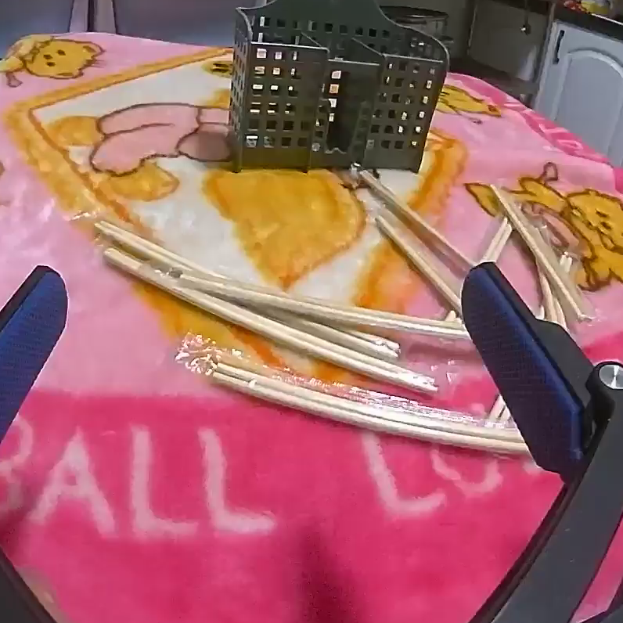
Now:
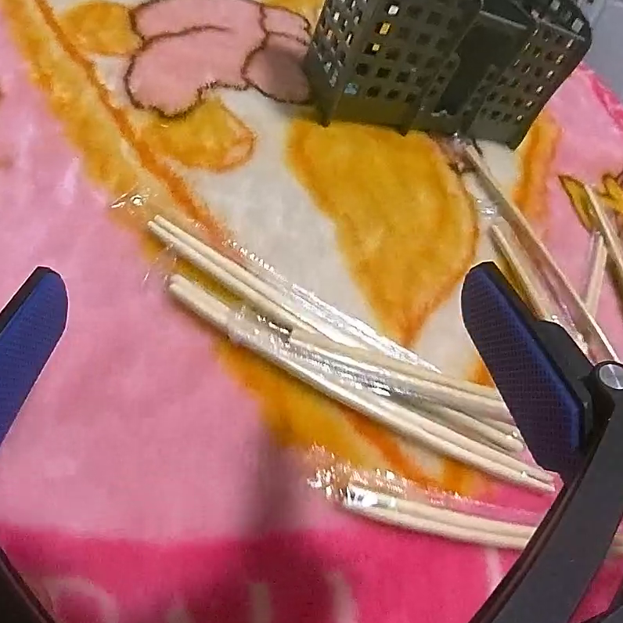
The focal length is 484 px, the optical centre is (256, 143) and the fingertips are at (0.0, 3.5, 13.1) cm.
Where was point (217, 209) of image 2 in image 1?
[145, 219]
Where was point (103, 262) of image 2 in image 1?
[65, 246]
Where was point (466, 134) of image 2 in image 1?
[363, 164]
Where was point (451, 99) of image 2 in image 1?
[341, 138]
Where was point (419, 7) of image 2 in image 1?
[281, 67]
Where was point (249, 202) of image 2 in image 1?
[169, 214]
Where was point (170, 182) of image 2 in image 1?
[115, 206]
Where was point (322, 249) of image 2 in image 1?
[222, 237]
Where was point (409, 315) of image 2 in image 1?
[289, 272]
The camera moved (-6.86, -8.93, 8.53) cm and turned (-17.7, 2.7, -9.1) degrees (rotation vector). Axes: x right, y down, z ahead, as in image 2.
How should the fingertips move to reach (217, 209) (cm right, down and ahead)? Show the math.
In image 1: (145, 219)
Lens distortion: small
Without the rotation = (145, 219) rotated by (17.7, -2.7, 9.1) degrees = (121, 48)
Shift in y = 48 - 209 = -161 px
Pixels from centre = 48 - 143 = -95 px
Depth = (focal length * move down - pixels from centre * move ahead) / shift = (484 * (-8.93) - (-95) * 8.53) / (-161) = (-4322.12 - (-810.35)) / (-161) = -3511.77 / (-161) = 21.8 cm
Right of the camera = (x - centre x) * depth / focal length = (217 - 256) * 21.8 / 484 = -1.8 cm
Down from the camera = (y - centre y) * depth / focal length = (209 - 143) * 21.8 / 484 = 3.0 cm
Offset = (right, down, depth) - fingertips = (-1.8, 3.0, 21.8) - (0.0, 3.5, 13.1) = (-1.8, -0.5, 8.7) cm
Between the fingers? no
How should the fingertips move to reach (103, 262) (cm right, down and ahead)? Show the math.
In image 1: (65, 246)
Lens distortion: large, but it has little effect on this depth
Without the rotation = (65, 246) rotated by (17.7, -2.7, 9.1) degrees = (38, 62)
Shift in y = 62 - 262 = -200 px
Pixels from centre = 62 - 143 = -81 px
Depth = (focal length * move down - pixels from centre * move ahead) / shift = (484 * (-8.93) - (-81) * 8.53) / (-200) = (-4322.12 - (-690.93)) / (-200) = -3631.19 / (-200) = 18.2 cm
Right of the camera ≈ -6.0 cm
Down from the camera ≈ 4.7 cm
Offset = (right, down, depth) - fingertips = (-6.0, 4.7, 18.2) - (0.0, 3.5, 13.1) = (-6.0, 1.2, 5.1) cm
Between the fingers? no
